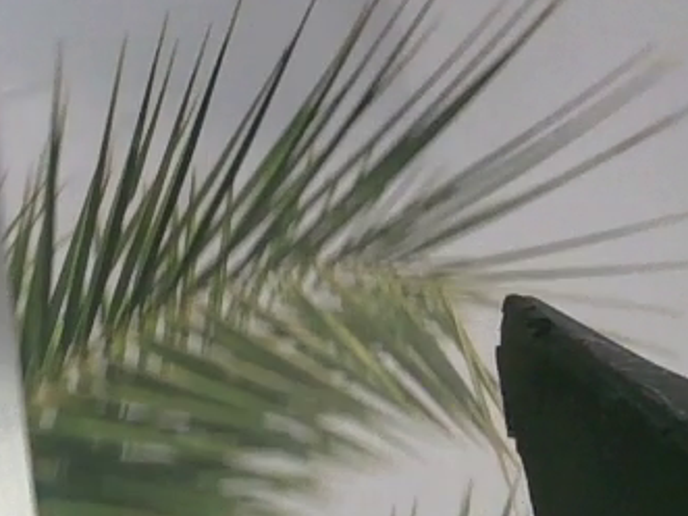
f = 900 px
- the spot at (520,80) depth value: 17.2 centimeters
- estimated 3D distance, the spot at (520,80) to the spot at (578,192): 2.7 centimeters
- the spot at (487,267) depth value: 18.6 centimeters
